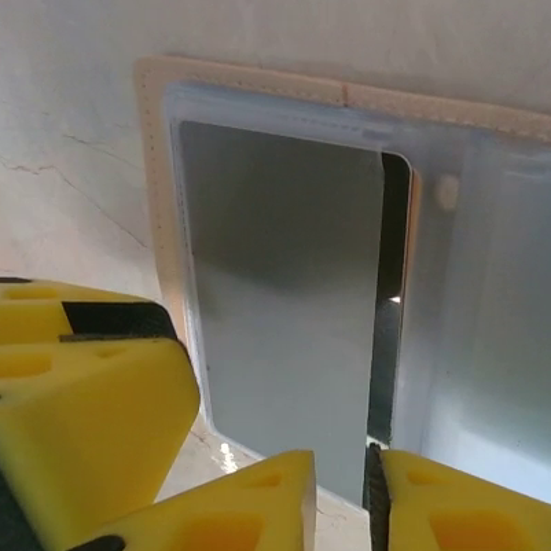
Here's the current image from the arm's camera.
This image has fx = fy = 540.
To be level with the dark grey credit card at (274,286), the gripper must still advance 0.040 m.
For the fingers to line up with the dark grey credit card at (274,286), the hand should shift 0.016 m to the left.
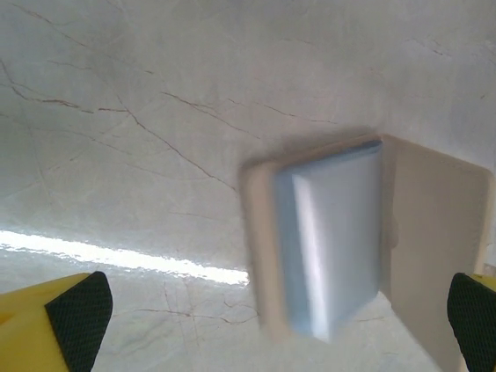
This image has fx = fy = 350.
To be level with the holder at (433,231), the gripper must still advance 0.068 m.
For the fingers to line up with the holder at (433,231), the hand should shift 0.076 m to the right.
